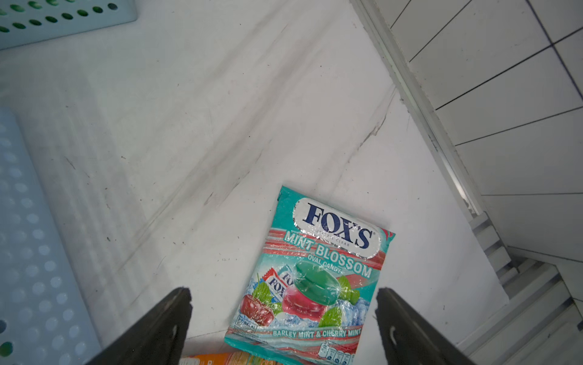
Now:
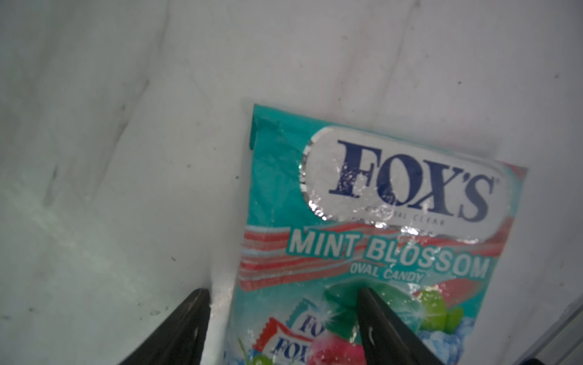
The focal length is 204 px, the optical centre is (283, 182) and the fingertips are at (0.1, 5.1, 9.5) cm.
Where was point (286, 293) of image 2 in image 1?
[280, 259]
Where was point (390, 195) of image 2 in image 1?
[326, 228]
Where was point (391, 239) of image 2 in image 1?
[326, 247]
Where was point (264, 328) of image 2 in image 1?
[268, 271]
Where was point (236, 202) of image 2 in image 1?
[268, 219]
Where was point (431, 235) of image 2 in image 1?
[343, 249]
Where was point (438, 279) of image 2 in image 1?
[347, 272]
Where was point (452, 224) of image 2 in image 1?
[352, 247]
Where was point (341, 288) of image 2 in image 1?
[303, 264]
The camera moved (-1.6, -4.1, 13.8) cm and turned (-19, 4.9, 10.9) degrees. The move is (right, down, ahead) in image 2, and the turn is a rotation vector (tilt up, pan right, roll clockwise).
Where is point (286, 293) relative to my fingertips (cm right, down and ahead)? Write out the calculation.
In image 1: (280, 259)
Lens distortion: small
With the camera's turn undone = (280, 259) rotated by (19, -4.9, -10.9) degrees = (271, 189)
Parallax in y = 189 − 293 = -104 px
Pixels from centre = 189 − 182 = 7 px
Depth = (focal length × move down − pixels from centre × move ahead) / parallax = (204 × (-4.1) − 7 × 13.8) / (-104) = (-836.4 − 96.6) / (-104) = -933 / (-104) = 9.0 cm
Right of the camera ≈ 0.1 cm
Down from the camera ≈ 4.6 cm
From the fingertips = (right, down, depth) − fingertips = (0.1, 4.6, 9.0) − (0.1, 5.1, 9.5) = (0.0, -0.5, -0.5) cm
Is that point where the fingertips would close? yes
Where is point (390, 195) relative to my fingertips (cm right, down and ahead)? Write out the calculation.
In image 1: (326, 228)
Lens distortion: small
With the camera's turn undone = (326, 228) rotated by (19, -4.9, -10.9) degrees = (309, 153)
Parallax in x = 309 − 390 = -81 px
Pixels from centre = 309 − 283 = 26 px
Depth = (focal length × move right − pixels from centre × move ahead) / parallax = (204 × (-1.6) − 26 × 13.8) / (-81) = (-326.4 − 358.8) / (-81) = -685.2 / (-81) = 8.5 cm
Right of the camera = (x − centre x) × depth / focal length = (390 − 283) × 8.5 / 204 = 4.5 cm
Down from the camera = (y − centre y) × depth / focal length = (195 − 182) × 8.5 / 204 = 0.5 cm
From the fingertips = (right, down, depth) − fingertips = (4.5, 0.5, 8.5) − (0.1, 5.1, 9.5) = (4.4, -4.6, -1.0) cm
Is that point where the fingertips would close? no
